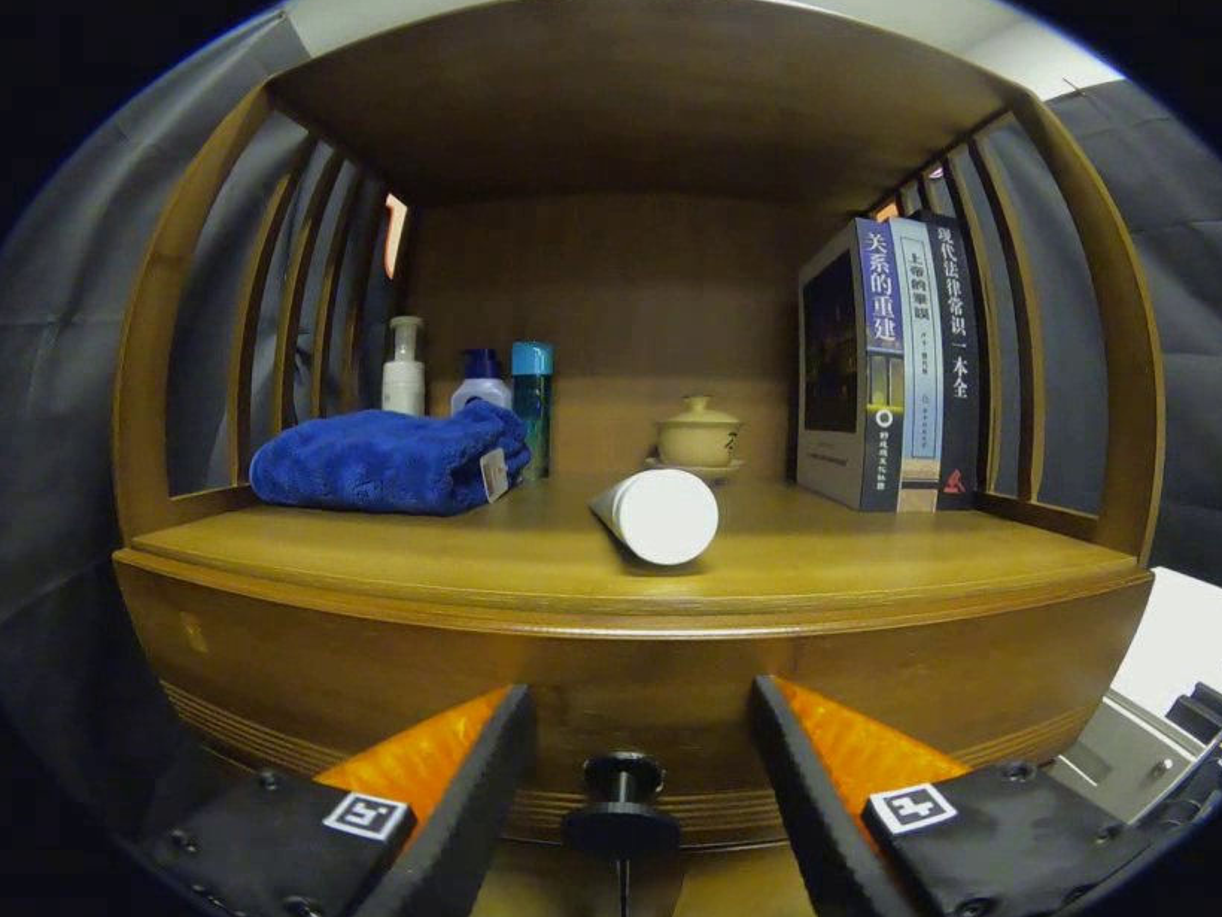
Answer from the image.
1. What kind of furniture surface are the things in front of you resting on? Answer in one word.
Shelf
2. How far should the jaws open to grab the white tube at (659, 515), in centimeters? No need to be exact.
Looks like 5 cm.
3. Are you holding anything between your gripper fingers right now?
No, my gripper fingers are open and empty.
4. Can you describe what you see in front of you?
My two gripper fingers are in front of a wooden cabinet that holds a folded blue cloth, some bottles, a white tube, a small lidded bowl and a few upright books.
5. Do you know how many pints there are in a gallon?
Eight pints
